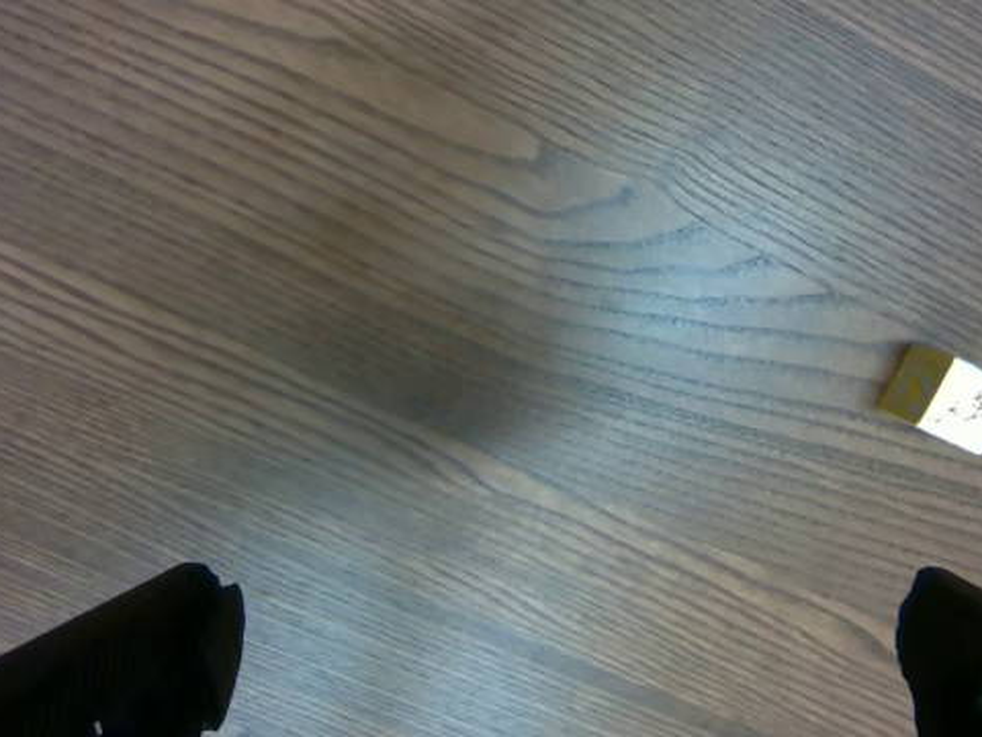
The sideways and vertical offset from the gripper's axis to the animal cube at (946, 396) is 152 mm right and 47 mm down.
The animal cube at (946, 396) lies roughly 218 mm from the fingertips.
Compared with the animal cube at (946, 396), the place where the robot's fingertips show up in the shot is lower.
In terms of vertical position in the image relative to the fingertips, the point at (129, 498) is further up.
